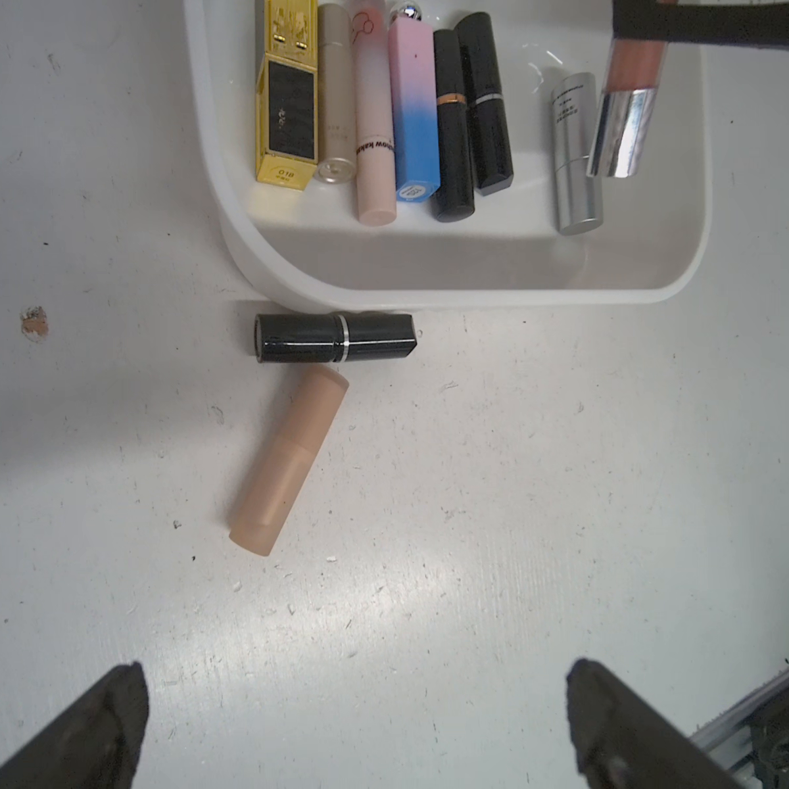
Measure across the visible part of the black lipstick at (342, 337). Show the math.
Physical span ≈ 7.9 cm
Opposite edges: (254, 339), (415, 336)
Apparent span = √((415 − 254)² + (339 − 336)²) = 161 px
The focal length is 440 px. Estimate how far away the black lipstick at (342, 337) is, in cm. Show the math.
Distance from the camera = focal length × physical span / apparent span = 440 × 7.9 / 161 = 21.6 cm
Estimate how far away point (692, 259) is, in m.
0.223
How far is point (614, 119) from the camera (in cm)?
20.3
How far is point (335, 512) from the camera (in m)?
0.231
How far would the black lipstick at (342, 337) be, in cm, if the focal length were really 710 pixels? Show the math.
Distance from the camera = focal length × physical span / apparent span = 710 × 7.9 / 161 = 34.8 cm
